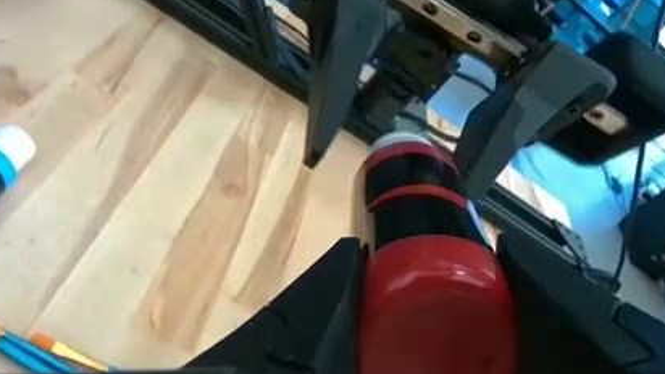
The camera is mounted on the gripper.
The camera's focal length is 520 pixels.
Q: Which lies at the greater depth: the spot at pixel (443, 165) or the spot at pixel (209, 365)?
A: The spot at pixel (443, 165)
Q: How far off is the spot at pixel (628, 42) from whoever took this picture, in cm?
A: Approx. 17.9cm
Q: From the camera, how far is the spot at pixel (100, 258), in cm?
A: Approx. 34.8cm
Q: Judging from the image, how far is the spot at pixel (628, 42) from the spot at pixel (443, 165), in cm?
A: Approx. 10.5cm
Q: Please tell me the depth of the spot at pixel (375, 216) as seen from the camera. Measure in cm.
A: Approx. 11.2cm
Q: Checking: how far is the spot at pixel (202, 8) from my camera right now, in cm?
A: Approx. 56.9cm
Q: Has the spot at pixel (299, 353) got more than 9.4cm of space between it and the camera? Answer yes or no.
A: No
